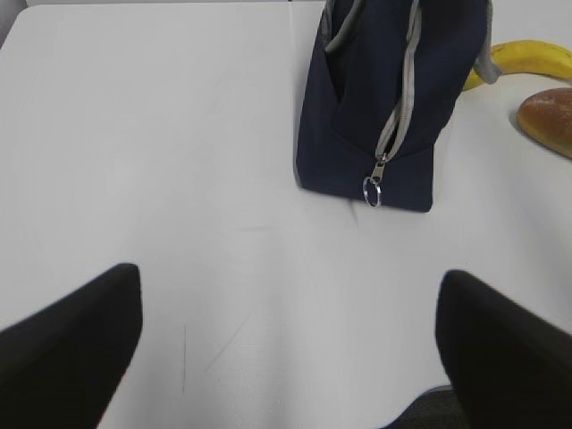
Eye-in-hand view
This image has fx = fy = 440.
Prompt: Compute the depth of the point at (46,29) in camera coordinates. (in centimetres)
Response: About 63.4 cm.

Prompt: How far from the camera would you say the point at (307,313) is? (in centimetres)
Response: That's 38.5 cm.

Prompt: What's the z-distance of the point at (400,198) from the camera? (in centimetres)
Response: That's 42.8 cm.

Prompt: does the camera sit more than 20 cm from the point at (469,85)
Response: Yes

